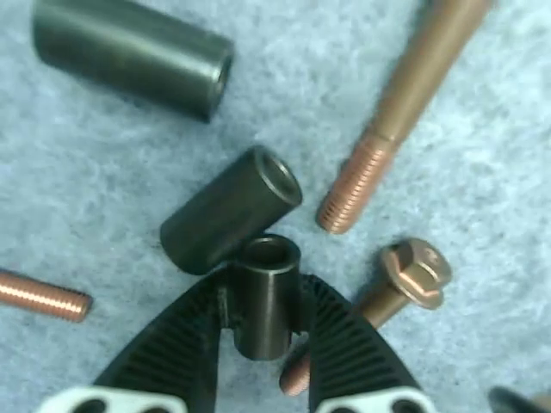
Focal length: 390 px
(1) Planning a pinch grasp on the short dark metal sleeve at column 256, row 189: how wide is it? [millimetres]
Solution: 16 millimetres
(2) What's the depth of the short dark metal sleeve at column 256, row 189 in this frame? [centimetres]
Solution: 8.7 centimetres
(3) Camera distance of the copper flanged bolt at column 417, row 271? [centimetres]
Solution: 10.2 centimetres
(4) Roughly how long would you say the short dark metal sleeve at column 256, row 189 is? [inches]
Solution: 1.5 inches
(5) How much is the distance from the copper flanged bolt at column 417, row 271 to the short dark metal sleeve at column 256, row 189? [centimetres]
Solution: 4.8 centimetres
